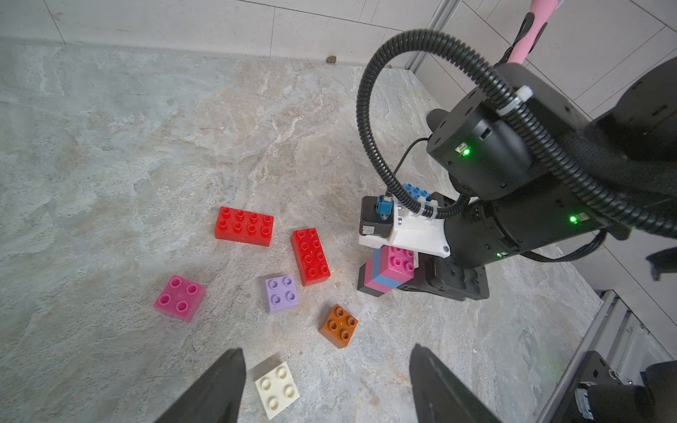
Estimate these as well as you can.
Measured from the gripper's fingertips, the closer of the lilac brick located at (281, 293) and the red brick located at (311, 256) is the lilac brick.
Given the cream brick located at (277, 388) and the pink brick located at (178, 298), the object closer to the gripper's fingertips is the cream brick.
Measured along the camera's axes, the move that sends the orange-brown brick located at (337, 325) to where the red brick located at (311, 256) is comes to 3.1 centimetres left, 6.5 centimetres up and 3.0 centimetres forward.
